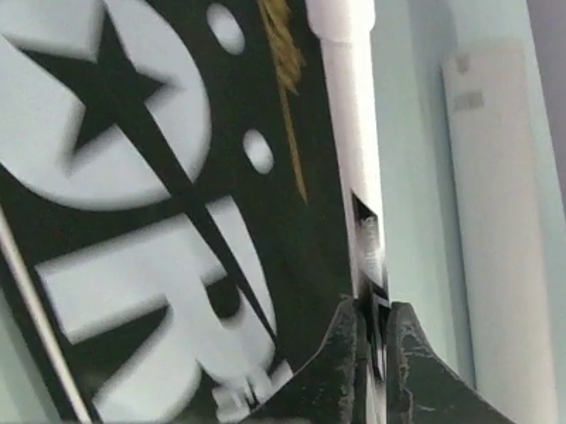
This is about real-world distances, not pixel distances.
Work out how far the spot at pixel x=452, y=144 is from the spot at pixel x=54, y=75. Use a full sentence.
The real-world distance between the spot at pixel x=452, y=144 and the spot at pixel x=54, y=75 is approximately 30.9 centimetres.
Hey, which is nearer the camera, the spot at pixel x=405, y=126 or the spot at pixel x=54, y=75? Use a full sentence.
In the comparison between the spot at pixel x=405, y=126 and the spot at pixel x=54, y=75, the closer to the camera is the spot at pixel x=54, y=75.
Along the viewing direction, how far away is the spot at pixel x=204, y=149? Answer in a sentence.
The distance from the camera to the spot at pixel x=204, y=149 comes out to 29.8 centimetres.
